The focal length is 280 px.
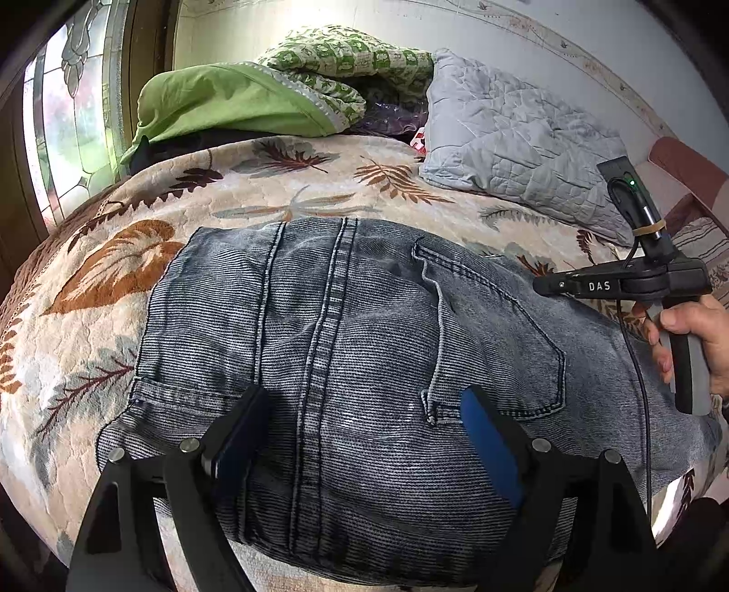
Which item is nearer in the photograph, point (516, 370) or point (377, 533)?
point (377, 533)

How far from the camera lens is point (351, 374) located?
108mm

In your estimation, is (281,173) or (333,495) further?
(281,173)

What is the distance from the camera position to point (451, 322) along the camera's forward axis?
0.13 m

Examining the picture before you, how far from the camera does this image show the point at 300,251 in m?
0.14

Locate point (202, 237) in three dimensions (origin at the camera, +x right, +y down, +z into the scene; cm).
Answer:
(-10.1, -4.8, 15.1)

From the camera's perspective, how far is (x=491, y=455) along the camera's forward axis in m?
0.08

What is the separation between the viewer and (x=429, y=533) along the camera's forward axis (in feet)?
0.26

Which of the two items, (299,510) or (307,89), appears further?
(307,89)

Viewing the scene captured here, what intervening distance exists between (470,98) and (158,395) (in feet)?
2.03

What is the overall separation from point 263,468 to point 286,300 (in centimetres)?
7.3

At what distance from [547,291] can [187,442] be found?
0.891ft

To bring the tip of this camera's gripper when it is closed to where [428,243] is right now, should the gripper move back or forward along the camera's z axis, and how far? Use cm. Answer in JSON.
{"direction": "forward", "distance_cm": 4.7}

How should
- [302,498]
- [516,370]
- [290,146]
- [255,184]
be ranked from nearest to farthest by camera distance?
[302,498], [516,370], [255,184], [290,146]

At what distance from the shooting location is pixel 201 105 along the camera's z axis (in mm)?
305

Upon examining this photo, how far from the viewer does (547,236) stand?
1.240ft

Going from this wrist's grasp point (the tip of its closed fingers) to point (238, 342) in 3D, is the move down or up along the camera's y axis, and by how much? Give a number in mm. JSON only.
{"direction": "up", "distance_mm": 23}

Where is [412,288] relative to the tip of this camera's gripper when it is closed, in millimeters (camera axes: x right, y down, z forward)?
(25, -48, 11)

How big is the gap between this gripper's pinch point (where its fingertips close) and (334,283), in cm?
5.1

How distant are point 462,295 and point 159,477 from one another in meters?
0.17

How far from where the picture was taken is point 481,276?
0.18 meters

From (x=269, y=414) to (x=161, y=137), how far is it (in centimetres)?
48.0

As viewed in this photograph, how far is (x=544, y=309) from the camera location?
198 millimetres

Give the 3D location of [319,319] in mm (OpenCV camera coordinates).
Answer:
(-19, 3, 121)

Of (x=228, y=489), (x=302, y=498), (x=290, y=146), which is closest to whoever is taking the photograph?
(x=228, y=489)

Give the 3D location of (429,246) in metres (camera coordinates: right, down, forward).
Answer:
(0.044, -0.044, 0.177)

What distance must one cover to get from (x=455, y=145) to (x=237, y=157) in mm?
348
